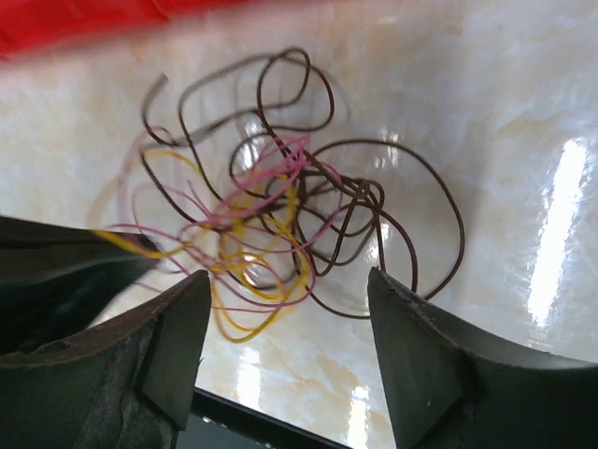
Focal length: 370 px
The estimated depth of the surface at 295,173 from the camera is 183 millimetres.
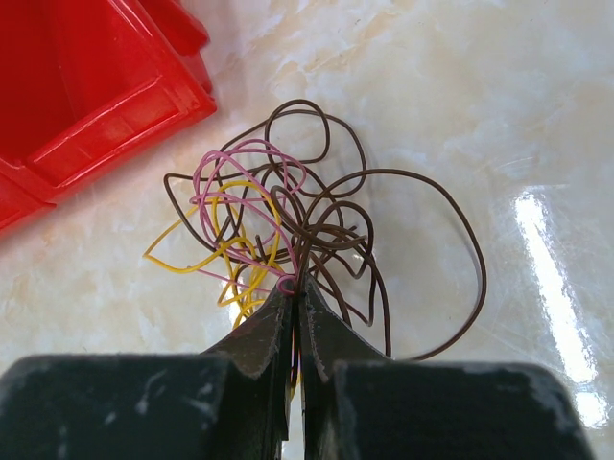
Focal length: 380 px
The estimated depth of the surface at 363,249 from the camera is 184 millimetres.
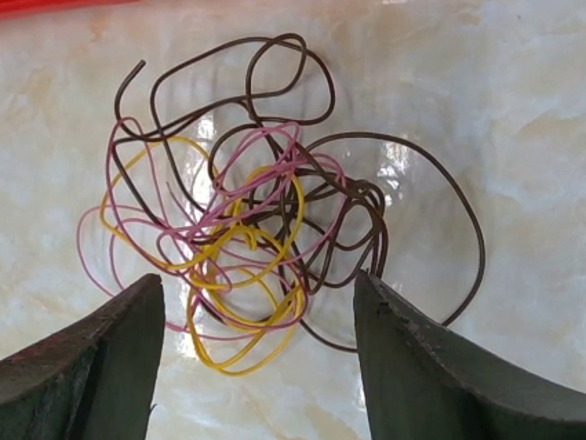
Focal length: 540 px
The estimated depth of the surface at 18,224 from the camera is 282 millimetres.
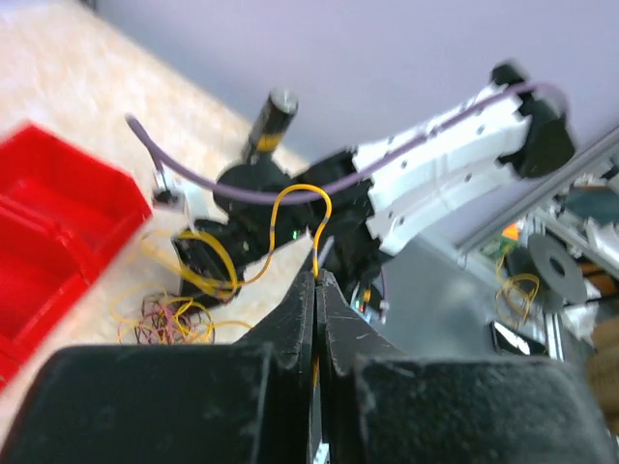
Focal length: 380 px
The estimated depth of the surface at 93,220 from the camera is 521 millimetres.
